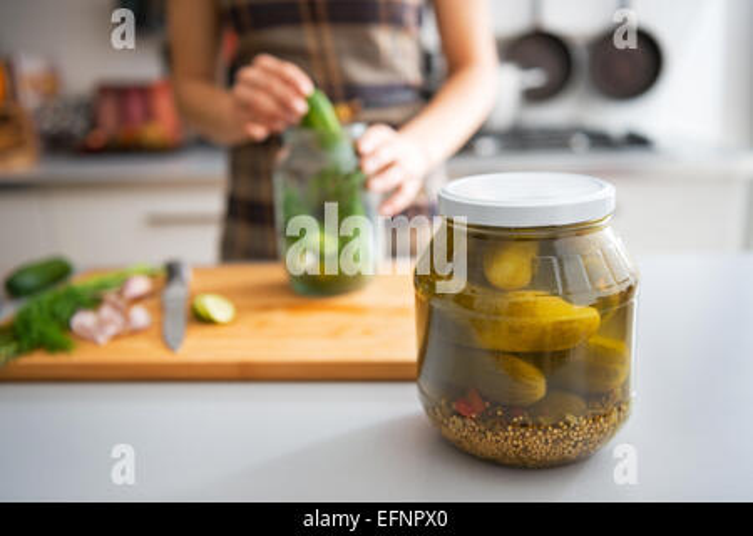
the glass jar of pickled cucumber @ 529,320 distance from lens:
625 millimetres.
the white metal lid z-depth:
619 millimetres.
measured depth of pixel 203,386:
771 millimetres.
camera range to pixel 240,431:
707 millimetres.
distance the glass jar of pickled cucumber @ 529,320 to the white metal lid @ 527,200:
67 millimetres.
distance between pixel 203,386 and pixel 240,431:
75 millimetres.
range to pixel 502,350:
631 millimetres.
